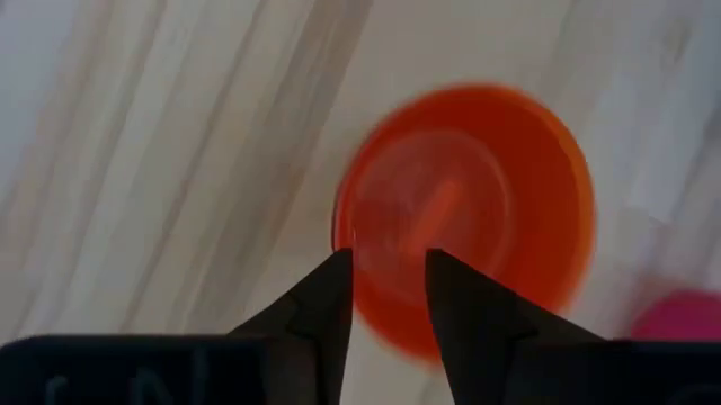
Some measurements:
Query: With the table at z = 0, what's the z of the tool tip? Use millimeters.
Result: 89
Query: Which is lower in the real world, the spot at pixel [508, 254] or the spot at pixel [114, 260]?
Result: spot at pixel [114, 260]
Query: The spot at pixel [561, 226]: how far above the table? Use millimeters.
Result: 53
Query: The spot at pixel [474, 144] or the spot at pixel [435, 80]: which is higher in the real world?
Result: spot at pixel [474, 144]
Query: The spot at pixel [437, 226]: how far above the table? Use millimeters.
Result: 18
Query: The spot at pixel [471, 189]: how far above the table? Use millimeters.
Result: 19
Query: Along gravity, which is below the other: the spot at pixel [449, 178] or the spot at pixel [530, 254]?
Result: spot at pixel [449, 178]
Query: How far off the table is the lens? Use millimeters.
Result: 191
